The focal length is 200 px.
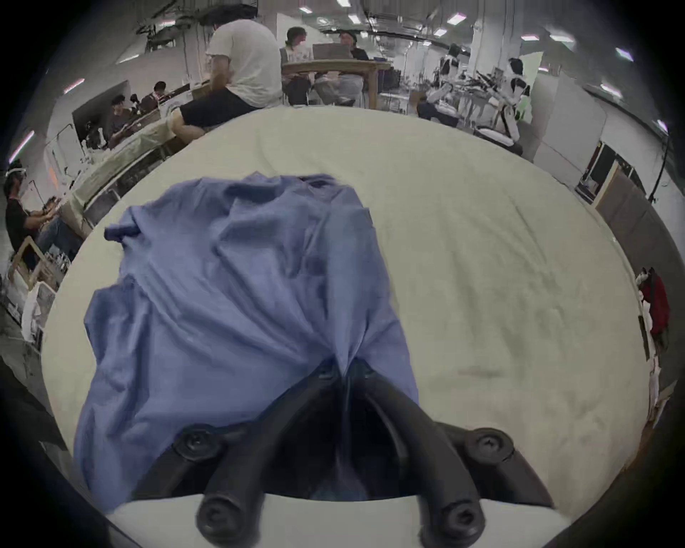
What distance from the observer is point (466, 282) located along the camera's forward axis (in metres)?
0.17

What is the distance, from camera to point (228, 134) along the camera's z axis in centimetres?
44.9

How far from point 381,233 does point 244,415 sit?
19.0 centimetres

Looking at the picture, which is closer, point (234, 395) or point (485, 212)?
point (234, 395)

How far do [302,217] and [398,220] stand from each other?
106mm

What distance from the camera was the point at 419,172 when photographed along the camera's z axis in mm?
288

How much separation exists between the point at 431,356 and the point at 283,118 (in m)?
0.74

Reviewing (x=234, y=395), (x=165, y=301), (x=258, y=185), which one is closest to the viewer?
(x=234, y=395)

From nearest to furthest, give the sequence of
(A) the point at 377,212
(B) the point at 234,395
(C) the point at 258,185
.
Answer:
(B) the point at 234,395 → (C) the point at 258,185 → (A) the point at 377,212

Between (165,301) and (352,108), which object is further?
(352,108)

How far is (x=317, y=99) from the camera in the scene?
1.67 m

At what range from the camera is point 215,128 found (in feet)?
1.78

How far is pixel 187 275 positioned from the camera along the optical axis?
140 millimetres

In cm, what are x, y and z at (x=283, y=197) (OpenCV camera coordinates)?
(-5.4, -7.0, 17.2)

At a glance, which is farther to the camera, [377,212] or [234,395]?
[377,212]

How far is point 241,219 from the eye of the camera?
0.15 metres

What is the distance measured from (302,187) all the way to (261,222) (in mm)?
60

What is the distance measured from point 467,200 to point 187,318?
0.35 m

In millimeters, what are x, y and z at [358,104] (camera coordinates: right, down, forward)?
(158, -1802, 1654)

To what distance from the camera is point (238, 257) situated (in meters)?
0.15

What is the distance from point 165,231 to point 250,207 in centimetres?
11.1

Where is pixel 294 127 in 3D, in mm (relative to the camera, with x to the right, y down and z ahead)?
(-129, -388, 436)

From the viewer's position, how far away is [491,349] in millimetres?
128
